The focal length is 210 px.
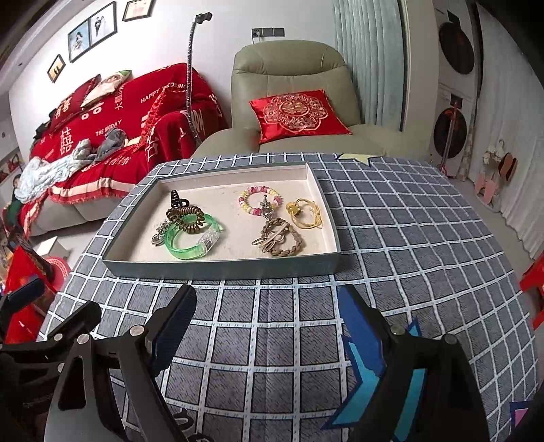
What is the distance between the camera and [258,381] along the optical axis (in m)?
0.143

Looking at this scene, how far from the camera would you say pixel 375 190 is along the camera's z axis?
0.335 meters

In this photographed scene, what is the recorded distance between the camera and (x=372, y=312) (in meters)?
0.082

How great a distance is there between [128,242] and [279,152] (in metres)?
0.379

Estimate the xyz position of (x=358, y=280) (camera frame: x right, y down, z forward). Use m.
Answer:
(0.100, 0.052, 0.208)

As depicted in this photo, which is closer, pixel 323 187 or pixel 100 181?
pixel 323 187

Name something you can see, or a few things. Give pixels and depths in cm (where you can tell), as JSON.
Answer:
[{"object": "brown coil hair tie", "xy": [185, 219]}, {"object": "black hair clip", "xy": [177, 200], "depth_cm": 30.7}, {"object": "silver charm", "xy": [160, 233], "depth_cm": 28.1}, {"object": "braided brown band", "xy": [282, 240]}, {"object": "yellow hair tie", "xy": [306, 213]}, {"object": "pink bead bracelet", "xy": [260, 202]}]

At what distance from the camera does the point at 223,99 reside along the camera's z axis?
1422 millimetres

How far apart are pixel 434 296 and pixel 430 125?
4.386 feet

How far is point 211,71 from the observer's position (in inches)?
49.81

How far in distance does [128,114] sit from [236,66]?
3.027 feet

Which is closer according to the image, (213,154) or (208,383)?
(208,383)

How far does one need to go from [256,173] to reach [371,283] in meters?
0.262

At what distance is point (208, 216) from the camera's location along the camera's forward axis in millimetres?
280

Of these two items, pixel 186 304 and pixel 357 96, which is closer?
pixel 186 304

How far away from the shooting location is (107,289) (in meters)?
0.221

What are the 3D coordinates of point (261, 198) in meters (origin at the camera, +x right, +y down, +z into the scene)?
(-0.008, -0.053, 0.330)

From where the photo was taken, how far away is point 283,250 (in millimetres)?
247
